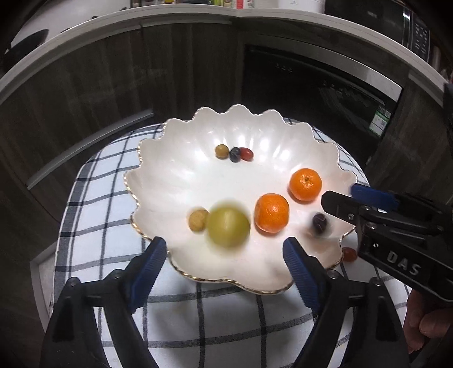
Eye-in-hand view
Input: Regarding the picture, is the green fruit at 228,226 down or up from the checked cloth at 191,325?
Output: up
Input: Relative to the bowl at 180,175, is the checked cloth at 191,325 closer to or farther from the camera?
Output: closer
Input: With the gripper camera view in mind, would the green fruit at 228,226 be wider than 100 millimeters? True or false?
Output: false
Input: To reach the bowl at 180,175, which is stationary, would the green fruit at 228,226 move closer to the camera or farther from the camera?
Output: farther
